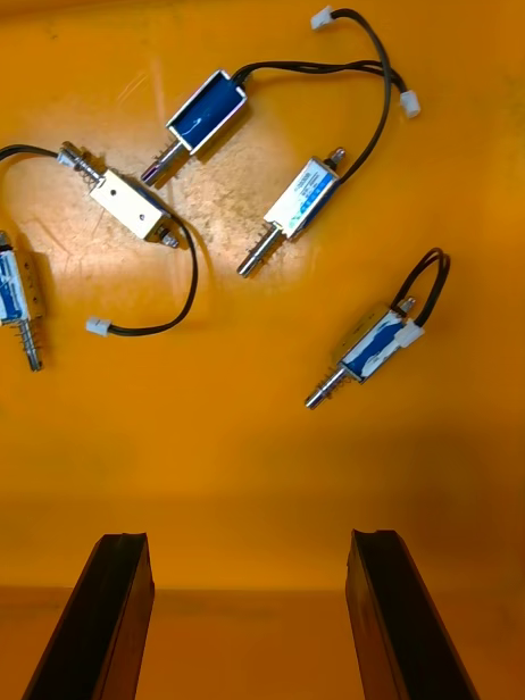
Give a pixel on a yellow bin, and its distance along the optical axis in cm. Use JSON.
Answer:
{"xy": [265, 460], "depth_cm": 20.9}

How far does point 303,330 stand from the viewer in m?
0.19

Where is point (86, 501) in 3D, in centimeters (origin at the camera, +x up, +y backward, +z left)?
(-7.5, -22.1, 8.7)

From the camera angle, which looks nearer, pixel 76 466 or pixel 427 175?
pixel 427 175

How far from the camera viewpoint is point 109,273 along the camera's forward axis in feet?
0.64

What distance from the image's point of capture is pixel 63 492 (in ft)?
0.73

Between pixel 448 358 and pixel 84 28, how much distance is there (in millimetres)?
203

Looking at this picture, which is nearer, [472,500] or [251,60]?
[251,60]

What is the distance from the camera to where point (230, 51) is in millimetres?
171

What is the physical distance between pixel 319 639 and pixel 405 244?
0.574 ft

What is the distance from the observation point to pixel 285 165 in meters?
0.18

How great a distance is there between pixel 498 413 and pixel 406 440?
0.04m

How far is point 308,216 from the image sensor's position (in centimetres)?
17.0

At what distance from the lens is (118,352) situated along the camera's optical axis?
203 mm

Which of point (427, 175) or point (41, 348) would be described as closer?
point (427, 175)

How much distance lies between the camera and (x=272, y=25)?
168 mm

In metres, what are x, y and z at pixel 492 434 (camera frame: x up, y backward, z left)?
(-0.037, -0.199, -0.101)

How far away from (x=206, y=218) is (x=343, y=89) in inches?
2.94
